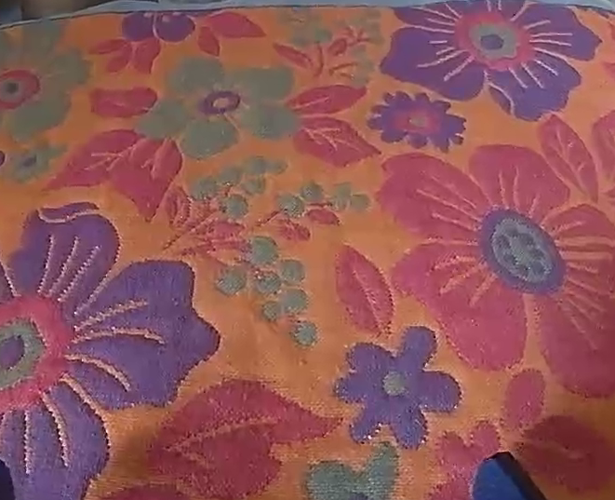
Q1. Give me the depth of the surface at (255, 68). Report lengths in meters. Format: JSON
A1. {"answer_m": 0.261}

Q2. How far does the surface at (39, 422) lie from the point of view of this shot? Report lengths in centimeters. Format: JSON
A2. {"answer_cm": 13.4}

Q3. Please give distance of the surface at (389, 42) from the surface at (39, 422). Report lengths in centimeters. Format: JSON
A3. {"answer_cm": 23.5}

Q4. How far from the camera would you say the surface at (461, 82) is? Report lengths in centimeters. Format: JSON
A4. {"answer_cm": 25.6}

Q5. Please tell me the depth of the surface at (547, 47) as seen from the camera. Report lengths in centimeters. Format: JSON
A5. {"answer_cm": 26.0}

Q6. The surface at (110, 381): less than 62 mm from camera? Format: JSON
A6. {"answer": false}

